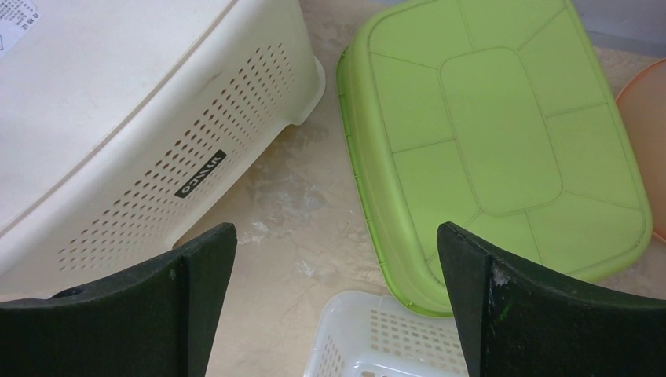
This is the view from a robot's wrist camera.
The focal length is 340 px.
Is the fingertip distance to the cream container at (118, 133) shorter than 120 mm?
No

Quick one: is the green tub at (487, 133) leftward of the tool tip?
No

How far must you still advance to be level with the green tub at (487, 133)?
164 mm from the fingertips.

